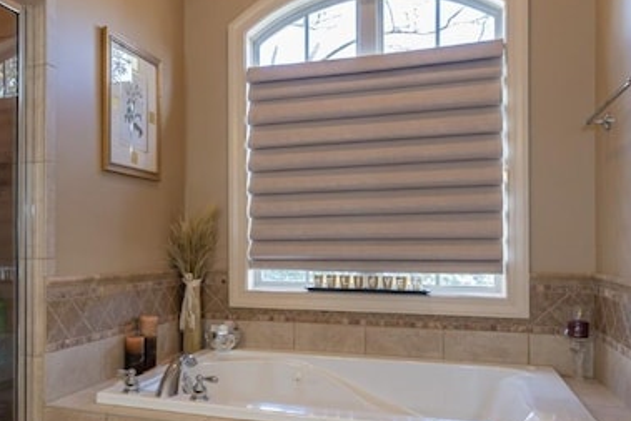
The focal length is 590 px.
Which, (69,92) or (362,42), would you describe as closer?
(69,92)

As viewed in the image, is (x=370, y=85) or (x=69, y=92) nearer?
(x=69, y=92)

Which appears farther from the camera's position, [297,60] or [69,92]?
[297,60]

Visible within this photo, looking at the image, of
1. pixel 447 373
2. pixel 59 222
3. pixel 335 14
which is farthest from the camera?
pixel 335 14

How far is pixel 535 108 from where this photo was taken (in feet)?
9.20

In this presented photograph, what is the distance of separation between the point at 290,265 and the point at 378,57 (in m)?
1.09

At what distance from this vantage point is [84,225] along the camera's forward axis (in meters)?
2.25

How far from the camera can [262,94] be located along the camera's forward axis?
3.05 m

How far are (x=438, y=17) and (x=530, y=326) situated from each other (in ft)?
4.98

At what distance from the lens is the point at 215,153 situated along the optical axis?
3112mm

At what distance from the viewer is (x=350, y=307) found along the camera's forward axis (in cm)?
290

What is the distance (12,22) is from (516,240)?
2266 mm

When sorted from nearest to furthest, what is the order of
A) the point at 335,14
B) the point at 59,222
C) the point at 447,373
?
the point at 59,222 → the point at 447,373 → the point at 335,14

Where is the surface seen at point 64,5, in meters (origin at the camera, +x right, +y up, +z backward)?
(-0.96, 0.78, -2.17)

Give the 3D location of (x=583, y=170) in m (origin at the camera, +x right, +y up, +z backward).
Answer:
(1.15, 0.17, -2.76)

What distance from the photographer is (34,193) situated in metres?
2.02

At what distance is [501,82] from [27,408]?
2415mm

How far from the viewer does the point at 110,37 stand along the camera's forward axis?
245 cm

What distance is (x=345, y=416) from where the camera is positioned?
184 centimetres

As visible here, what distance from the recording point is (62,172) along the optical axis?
213cm

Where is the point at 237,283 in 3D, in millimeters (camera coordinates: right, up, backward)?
(-411, -383, -3031)

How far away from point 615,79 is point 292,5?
151 centimetres

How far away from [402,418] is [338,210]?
1.28 meters
